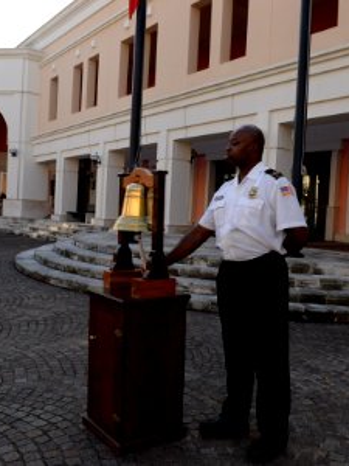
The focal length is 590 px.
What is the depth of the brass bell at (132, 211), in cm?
387.3
